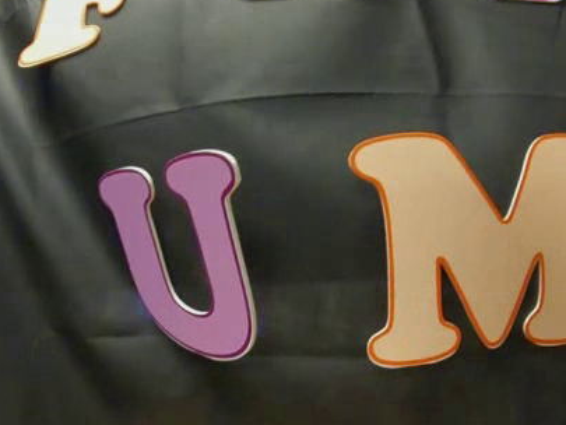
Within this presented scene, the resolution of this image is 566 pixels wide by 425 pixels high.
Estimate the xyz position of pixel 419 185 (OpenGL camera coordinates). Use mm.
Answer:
(166, 43, -532)

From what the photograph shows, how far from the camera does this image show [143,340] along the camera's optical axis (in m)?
0.602

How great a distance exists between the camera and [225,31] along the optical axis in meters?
0.612

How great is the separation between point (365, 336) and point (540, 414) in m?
0.286

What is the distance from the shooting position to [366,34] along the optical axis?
58.3 cm

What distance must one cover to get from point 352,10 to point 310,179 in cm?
30.7

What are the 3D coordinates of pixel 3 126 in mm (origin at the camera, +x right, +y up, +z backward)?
(-460, 195, -647)

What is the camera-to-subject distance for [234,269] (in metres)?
0.557

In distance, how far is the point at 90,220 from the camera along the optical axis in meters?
0.606

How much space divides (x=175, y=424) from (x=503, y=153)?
0.648 m

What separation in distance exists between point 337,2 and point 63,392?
2.609 feet

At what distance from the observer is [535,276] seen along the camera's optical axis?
50.1 centimetres

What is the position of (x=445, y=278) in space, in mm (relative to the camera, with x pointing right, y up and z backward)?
(197, -83, -512)

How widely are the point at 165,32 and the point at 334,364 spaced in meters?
0.596

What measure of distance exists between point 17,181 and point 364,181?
0.515m

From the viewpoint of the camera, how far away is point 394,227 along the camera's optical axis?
526 millimetres

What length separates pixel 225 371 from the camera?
0.570 meters

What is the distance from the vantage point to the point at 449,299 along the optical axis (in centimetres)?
50.7
